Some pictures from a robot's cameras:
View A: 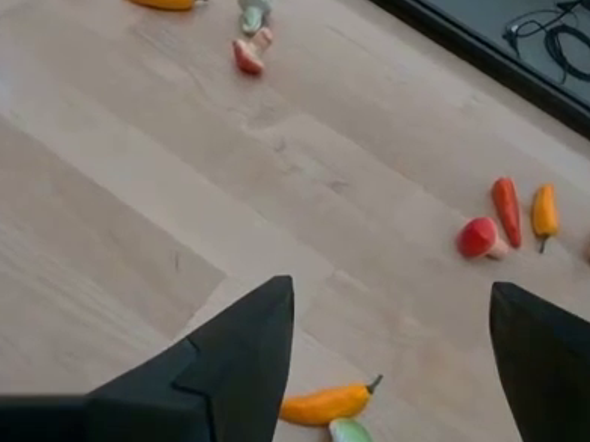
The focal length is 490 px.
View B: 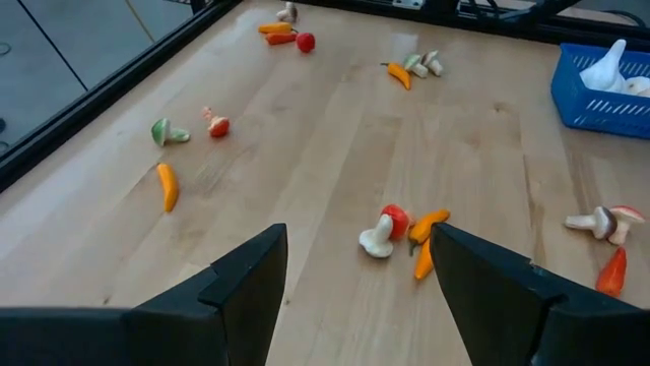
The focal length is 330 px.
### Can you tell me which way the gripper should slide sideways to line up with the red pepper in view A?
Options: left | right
right

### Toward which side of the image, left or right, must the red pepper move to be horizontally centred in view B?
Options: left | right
left

